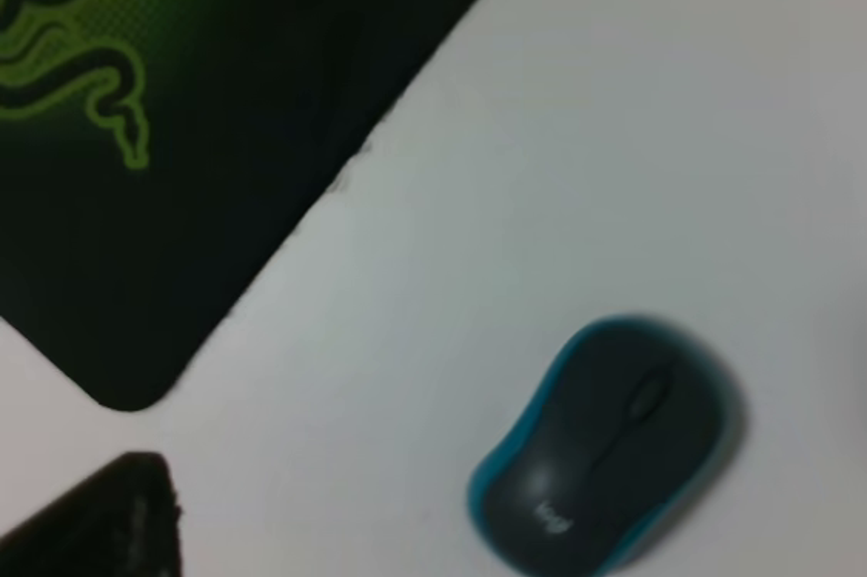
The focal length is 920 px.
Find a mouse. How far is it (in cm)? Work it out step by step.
Pixel: (624, 431)
Endpoints: (523, 572), (691, 338)
Span in pixels = sqrt((691 - 523)^2 + (572 - 338)^2) = 288 px
Actual span: about 9.6 cm
Depth = focal length * actual span / span in pixels = 920 * 9.6 / 288 = 30.7 cm
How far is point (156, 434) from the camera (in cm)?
35.9
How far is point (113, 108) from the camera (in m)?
0.343
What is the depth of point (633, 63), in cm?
31.2
